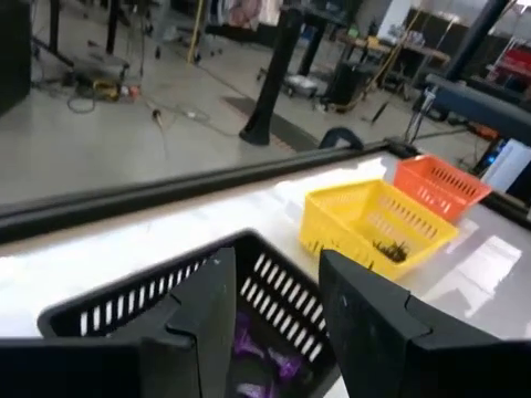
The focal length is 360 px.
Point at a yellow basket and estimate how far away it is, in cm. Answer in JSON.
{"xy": [360, 215], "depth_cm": 44.6}
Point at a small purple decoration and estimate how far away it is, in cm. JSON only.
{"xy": [289, 364], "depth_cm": 24.0}
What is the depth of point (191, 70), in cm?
415.8
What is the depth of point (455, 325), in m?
0.06
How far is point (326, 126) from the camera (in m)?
3.95
